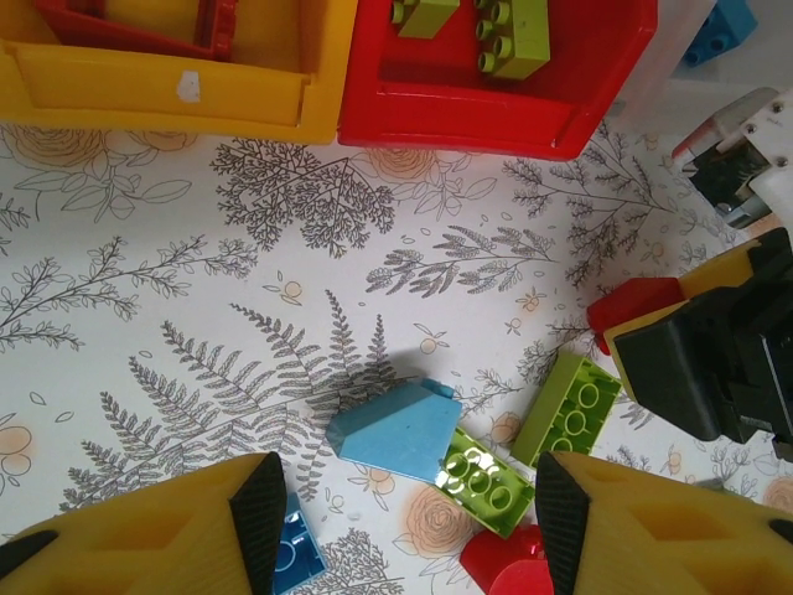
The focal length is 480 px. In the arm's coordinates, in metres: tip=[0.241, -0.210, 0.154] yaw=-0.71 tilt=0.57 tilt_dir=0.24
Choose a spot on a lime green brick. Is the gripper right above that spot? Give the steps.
Lime green brick: at (568, 414)
Going straight down, the gripper lands at: (303, 374)
Offset right in the picture ≈ 0.132 m
Offset up in the picture ≈ -0.026 m
Picture right, in the arm's axes = (cos(yaw), sin(yaw)) = (cos(-0.71), sin(-0.71)) = (0.758, -0.652)
Picture up, in the arm's axes = (-sin(yaw), cos(yaw)) = (0.652, 0.758)
Move = offset right × picture right + offset up × picture up = 0.132 × (0.758, -0.652) + (-0.026) × (0.652, 0.758) = (0.083, -0.106) m
Target = tip + move = (0.241, -0.210) + (0.083, -0.106) = (0.324, -0.316) m
Distance to move = √(0.083² + (-0.106)²) = 0.135 m
Lined up (within 0.02 m)? 0.135 ≥ 0.02, so no
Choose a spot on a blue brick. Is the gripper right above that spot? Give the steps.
Blue brick: at (731, 24)
Going straight down, the gripper lands at: (303, 374)
Offset right in the picture ≈ 0.230 m
Offset up in the picture ≈ 0.183 m
Picture right, in the arm's axes = (cos(yaw), sin(yaw)) = (cos(-0.71), sin(-0.71)) = (0.758, -0.652)
Picture up, in the arm's axes = (-sin(yaw), cos(yaw)) = (0.652, 0.758)
Move = offset right × picture right + offset up × picture up = 0.230 × (0.758, -0.652) + 0.183 × (0.652, 0.758) = (0.294, -0.011) m
Target = tip + move = (0.241, -0.210) + (0.294, -0.011) = (0.535, -0.221) m
Distance to move = √(0.294² + (-0.011)²) = 0.294 m
Lined up (within 0.02 m)? 0.294 ≥ 0.02, so no
